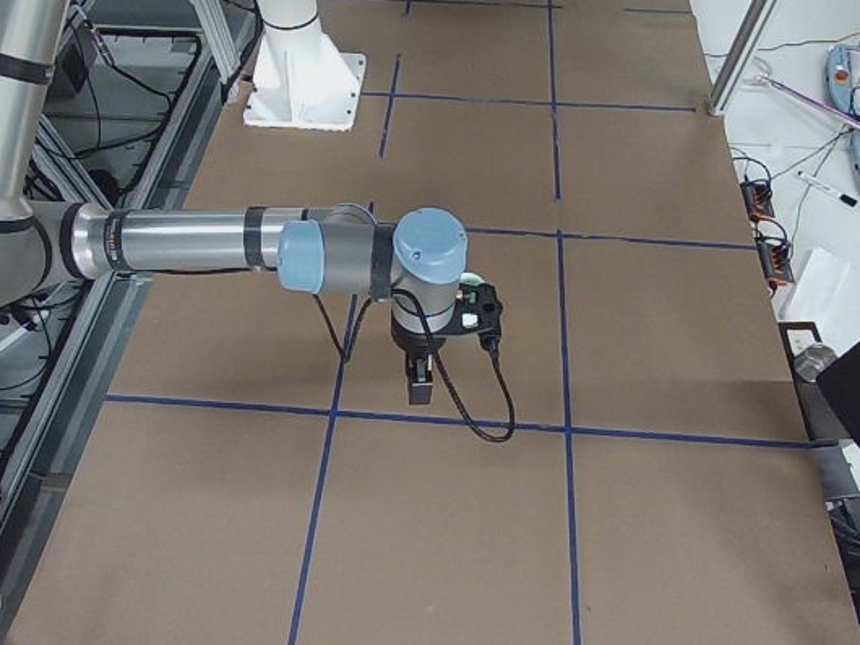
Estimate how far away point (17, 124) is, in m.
0.579
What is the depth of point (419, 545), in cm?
91.0
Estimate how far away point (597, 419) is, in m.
1.020
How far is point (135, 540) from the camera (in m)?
0.913
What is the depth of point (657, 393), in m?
1.045
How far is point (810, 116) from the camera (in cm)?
160.1
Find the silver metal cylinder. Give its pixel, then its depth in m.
(813, 359), 1.099 m
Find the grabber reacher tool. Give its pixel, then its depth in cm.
(804, 96), 164.2 cm
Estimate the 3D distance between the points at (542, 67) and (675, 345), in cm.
80.8
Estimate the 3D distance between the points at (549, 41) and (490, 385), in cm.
99.8
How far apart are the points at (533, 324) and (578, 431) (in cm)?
21.1
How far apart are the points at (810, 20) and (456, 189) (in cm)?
135.6
